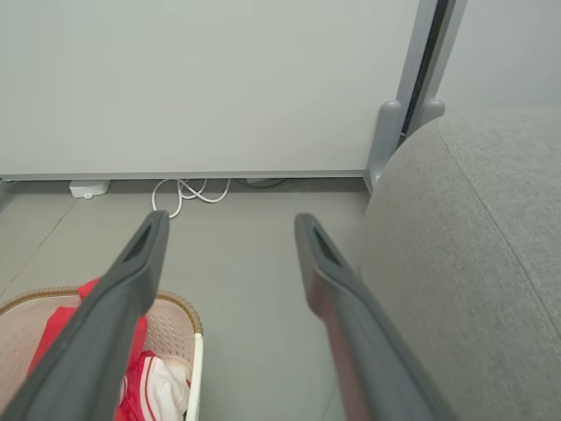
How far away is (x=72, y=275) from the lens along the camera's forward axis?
581 mm

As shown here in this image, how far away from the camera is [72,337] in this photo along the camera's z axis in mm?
58

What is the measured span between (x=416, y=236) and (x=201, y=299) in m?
0.39

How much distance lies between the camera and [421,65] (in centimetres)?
60.0

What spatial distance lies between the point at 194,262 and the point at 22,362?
320 millimetres

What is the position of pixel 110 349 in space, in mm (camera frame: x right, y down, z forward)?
(-35, 29, 61)

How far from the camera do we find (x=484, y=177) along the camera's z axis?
28.4cm

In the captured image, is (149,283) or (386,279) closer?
(149,283)

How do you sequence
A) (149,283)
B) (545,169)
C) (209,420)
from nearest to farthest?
(149,283)
(545,169)
(209,420)

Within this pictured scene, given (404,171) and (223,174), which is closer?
(404,171)

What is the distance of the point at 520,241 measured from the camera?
23.0 centimetres

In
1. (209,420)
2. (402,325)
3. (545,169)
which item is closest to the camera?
(545,169)

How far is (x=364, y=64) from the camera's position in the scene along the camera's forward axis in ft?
1.91

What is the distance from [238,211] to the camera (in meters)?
0.74

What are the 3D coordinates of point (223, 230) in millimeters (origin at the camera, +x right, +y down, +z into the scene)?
(-129, 45, 693)

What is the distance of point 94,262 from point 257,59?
51.8cm

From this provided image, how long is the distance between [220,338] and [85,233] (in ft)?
1.35

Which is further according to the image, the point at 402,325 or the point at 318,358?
the point at 318,358

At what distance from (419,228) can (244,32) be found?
43.4cm

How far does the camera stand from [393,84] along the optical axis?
61.0 cm

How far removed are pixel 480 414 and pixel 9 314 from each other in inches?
19.82

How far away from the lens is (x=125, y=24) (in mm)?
505

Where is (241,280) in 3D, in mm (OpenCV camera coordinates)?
(-76, 135, 600)
